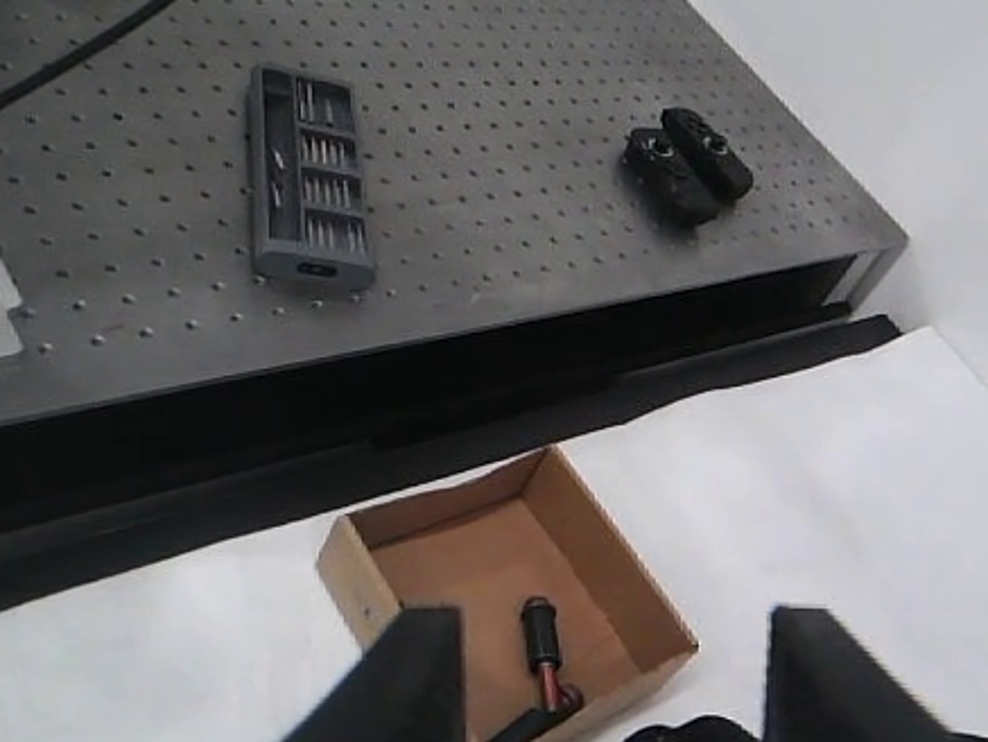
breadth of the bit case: 0.066 m
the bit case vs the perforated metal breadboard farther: The perforated metal breadboard
